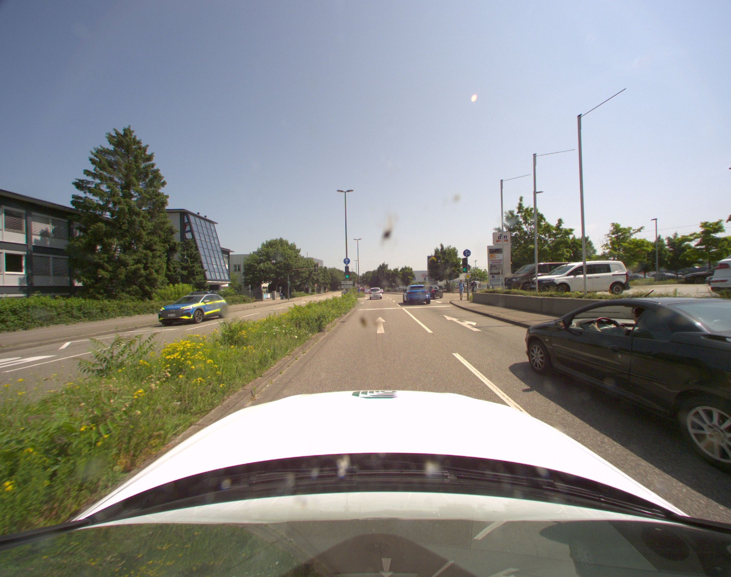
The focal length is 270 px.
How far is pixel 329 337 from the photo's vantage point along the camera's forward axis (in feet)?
27.9

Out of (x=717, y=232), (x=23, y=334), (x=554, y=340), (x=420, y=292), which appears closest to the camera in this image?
(x=554, y=340)

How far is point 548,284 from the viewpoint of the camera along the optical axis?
14.0 meters

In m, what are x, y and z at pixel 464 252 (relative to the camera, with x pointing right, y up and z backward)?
(7.60, 2.79, -22.06)

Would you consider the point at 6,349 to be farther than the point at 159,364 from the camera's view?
Yes

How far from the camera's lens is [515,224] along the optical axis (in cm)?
2735

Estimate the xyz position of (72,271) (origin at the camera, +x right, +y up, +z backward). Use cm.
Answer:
(-2922, 146, -2678)

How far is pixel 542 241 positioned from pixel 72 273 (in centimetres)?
4523

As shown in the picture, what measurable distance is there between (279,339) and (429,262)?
173 ft

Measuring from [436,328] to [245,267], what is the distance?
2838 inches

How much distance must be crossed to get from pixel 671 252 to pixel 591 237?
1489cm

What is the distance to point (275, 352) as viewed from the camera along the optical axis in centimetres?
549

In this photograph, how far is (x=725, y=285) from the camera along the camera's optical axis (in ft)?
21.5

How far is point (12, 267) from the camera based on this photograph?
2683 centimetres

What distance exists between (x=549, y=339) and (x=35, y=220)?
3860 cm

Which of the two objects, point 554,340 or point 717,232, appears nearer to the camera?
point 554,340

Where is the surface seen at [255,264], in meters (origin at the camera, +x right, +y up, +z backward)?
(-28.69, 5.62, -68.13)

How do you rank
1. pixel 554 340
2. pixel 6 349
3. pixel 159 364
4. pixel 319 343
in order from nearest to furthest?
pixel 159 364, pixel 554 340, pixel 319 343, pixel 6 349

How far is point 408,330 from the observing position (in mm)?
9492

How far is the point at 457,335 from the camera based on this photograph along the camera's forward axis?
8339 mm

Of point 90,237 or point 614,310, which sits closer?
point 614,310

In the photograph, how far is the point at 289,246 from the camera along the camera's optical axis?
242 ft

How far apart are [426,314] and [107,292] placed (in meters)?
27.8
